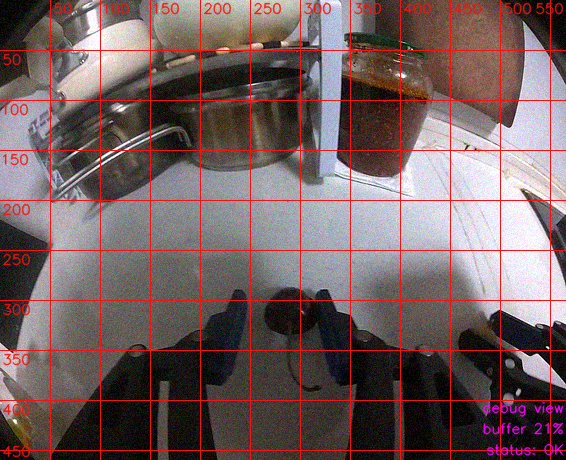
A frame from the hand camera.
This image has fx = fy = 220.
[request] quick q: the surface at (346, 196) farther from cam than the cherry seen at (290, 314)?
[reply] yes
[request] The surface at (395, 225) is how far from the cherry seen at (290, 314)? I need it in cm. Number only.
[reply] 12.2
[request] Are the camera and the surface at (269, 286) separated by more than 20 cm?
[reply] no
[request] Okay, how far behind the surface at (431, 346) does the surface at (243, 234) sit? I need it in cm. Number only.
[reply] 6.6
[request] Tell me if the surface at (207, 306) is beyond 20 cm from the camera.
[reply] no
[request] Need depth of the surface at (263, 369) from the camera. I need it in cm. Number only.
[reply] 10.7
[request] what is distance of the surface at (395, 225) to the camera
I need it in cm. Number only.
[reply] 16.7
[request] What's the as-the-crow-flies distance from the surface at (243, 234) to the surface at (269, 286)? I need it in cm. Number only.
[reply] 4.9
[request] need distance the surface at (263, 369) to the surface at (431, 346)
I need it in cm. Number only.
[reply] 10.6
